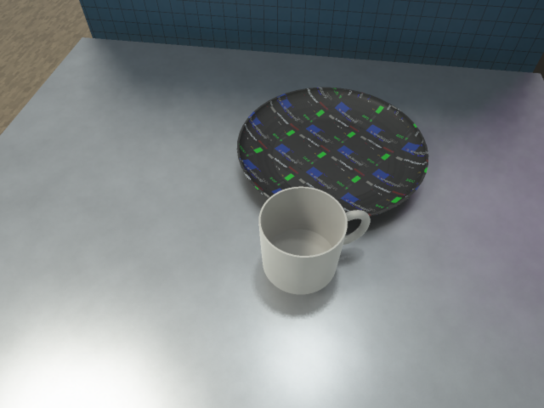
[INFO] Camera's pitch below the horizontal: 51 degrees
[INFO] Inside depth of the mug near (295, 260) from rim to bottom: 7.8 centimetres
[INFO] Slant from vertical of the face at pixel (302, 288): 2 degrees
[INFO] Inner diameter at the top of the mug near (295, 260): 9.2 centimetres
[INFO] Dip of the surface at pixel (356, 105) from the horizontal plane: 22 degrees
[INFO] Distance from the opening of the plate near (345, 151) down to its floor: 2.4 centimetres
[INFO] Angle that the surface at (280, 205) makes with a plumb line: 1 degree
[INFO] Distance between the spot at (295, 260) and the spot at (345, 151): 26.6 centimetres
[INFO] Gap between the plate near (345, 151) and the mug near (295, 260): 0.6 centimetres
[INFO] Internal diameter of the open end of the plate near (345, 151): 27.2 centimetres
